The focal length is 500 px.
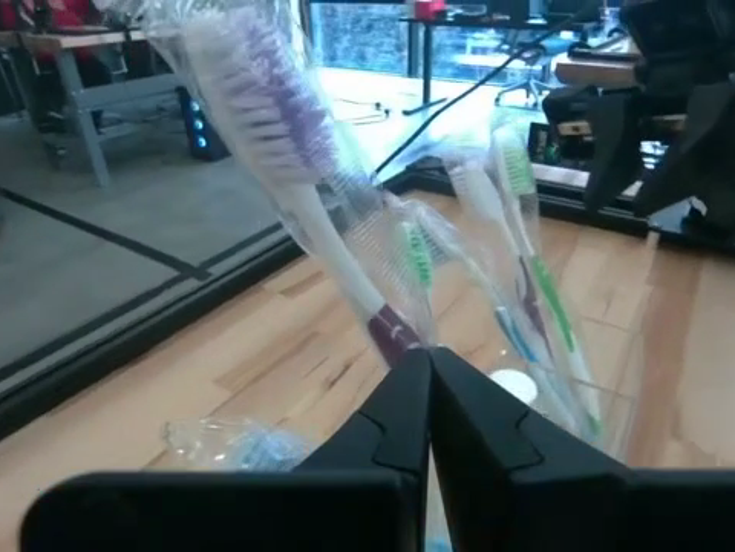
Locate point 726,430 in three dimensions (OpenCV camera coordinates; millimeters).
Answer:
(230, 99, 305)

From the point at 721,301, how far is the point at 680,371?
123 millimetres

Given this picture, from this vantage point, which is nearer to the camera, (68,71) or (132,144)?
(68,71)

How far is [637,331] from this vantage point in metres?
0.395

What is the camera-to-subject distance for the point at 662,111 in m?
0.300

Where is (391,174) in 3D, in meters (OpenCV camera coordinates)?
(0.033, -0.140, 0.684)

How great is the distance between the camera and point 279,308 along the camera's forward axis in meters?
0.445

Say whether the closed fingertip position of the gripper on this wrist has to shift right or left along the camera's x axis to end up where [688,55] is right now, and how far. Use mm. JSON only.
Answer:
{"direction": "right", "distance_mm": 175}

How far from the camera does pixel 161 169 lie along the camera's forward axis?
11.234 feet

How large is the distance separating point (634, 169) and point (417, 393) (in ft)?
0.945

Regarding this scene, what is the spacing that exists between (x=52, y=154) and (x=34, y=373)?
12.510 feet

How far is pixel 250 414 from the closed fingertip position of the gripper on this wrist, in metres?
0.256

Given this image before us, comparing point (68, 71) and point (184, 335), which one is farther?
point (68, 71)

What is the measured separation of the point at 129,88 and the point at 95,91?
0.225 metres

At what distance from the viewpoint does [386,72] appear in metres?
4.965

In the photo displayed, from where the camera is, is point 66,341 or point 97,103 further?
point 97,103

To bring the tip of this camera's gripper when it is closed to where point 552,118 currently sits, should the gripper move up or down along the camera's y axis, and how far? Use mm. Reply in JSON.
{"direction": "up", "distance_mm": 134}

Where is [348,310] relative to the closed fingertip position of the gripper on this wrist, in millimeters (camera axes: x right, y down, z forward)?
(-31, 10, 332)

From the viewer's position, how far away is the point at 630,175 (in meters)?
0.301

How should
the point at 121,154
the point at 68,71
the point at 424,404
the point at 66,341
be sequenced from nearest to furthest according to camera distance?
the point at 424,404 < the point at 66,341 < the point at 68,71 < the point at 121,154

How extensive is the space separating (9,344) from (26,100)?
2.230 metres

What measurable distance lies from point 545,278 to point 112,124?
158.29 inches

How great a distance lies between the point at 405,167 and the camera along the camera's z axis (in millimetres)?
700

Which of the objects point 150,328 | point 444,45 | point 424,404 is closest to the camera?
point 424,404

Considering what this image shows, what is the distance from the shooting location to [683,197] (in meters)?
0.266

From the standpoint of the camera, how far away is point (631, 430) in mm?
309

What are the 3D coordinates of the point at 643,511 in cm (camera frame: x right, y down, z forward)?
(2.0, 1.7, 3.4)
